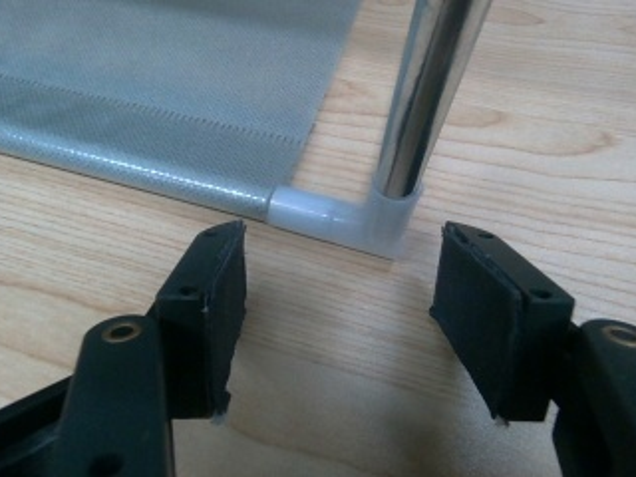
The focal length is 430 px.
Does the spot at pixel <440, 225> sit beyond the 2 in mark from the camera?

yes

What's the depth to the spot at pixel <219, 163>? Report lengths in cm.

12.8 cm

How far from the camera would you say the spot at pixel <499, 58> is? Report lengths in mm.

161 mm

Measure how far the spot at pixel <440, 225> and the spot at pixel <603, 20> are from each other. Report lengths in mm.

125 mm

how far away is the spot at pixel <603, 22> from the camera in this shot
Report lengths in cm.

17.4 cm

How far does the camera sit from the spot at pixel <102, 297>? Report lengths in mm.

109 mm

